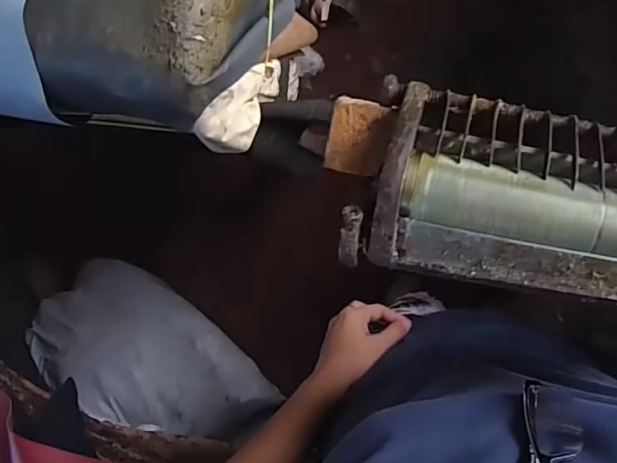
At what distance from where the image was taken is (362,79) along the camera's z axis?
1237mm

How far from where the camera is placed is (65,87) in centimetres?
56.7

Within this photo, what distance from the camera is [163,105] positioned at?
0.549m

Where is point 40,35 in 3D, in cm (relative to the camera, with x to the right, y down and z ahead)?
(-33.9, -21.8, 54.2)

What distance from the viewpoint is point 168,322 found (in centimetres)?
130.7

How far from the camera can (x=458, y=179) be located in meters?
0.253

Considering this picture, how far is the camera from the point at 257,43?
0.591m

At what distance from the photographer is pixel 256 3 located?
23.45 inches

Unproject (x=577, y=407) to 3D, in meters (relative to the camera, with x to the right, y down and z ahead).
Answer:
(0.133, 0.096, 0.232)

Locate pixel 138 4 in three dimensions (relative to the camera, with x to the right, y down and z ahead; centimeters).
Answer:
(-19.3, -23.1, 50.1)

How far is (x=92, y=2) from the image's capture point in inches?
20.30

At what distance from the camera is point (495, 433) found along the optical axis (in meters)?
0.234
